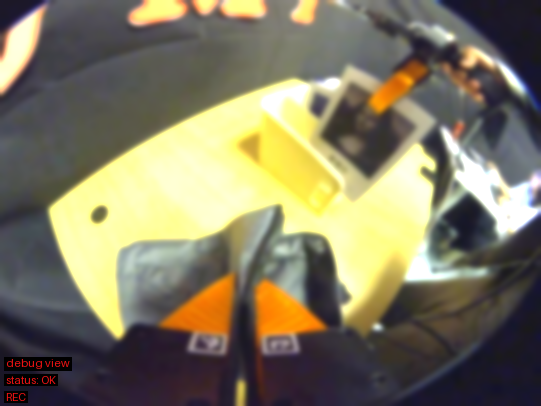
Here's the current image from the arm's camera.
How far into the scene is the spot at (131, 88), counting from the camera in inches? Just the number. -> 12.6
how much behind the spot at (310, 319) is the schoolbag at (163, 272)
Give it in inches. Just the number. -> 9.2
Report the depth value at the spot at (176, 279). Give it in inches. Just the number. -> 12.7
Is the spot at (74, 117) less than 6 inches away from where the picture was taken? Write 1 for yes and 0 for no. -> 0
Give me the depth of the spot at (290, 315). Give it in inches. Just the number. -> 3.6
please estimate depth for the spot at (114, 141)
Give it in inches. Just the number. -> 16.1
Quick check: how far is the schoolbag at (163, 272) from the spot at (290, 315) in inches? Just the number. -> 12.5
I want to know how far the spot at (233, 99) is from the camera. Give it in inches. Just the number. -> 26.3
